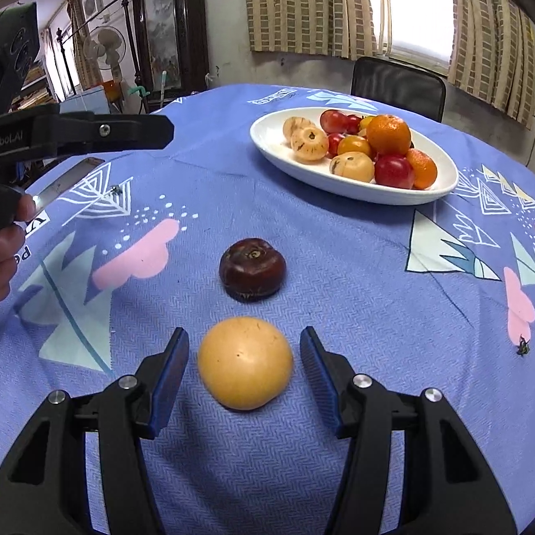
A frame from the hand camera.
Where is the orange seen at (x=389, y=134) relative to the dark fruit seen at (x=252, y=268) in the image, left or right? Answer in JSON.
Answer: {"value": "right"}
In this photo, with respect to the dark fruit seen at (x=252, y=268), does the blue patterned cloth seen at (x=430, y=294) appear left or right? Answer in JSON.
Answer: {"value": "right"}
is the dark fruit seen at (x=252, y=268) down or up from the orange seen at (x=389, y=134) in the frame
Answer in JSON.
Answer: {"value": "down"}
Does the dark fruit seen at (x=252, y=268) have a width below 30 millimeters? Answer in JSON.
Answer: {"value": false}
